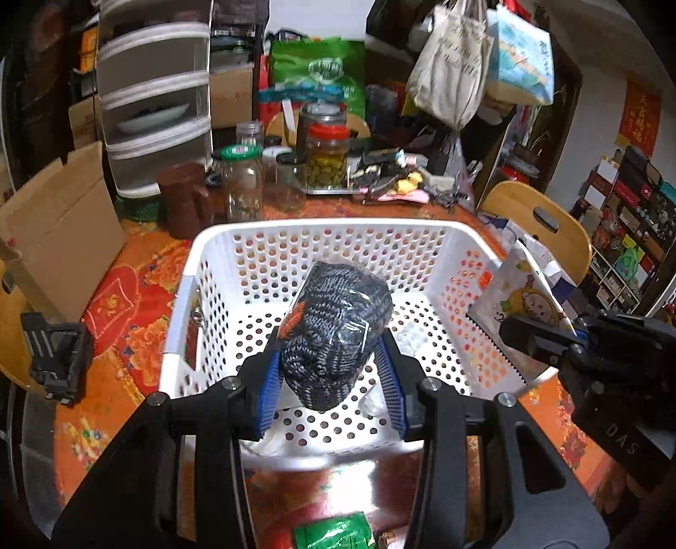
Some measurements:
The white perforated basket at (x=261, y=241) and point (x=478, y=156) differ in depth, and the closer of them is the white perforated basket at (x=261, y=241).
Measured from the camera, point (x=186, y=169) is 370 millimeters away.
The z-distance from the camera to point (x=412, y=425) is 64 millimeters.
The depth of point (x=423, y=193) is 570 millimeters.
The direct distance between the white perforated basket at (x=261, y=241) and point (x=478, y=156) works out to 1007 millimeters.
